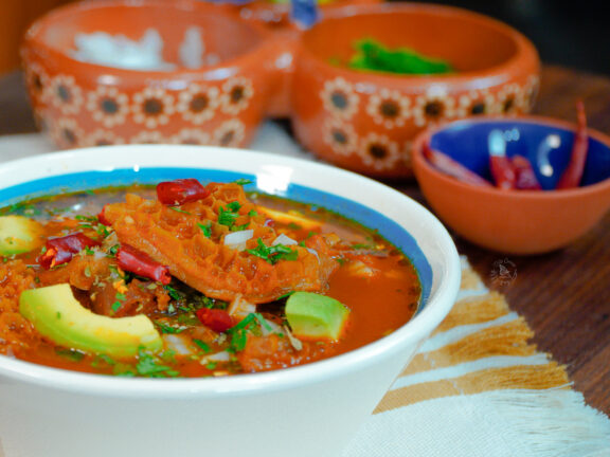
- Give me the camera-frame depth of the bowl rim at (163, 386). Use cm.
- 37.9 cm
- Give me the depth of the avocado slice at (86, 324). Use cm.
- 42.3 cm
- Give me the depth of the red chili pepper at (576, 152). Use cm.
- 62.4 cm
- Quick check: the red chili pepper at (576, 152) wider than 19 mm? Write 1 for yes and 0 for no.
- 0
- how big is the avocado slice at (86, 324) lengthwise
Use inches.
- 2.0 in
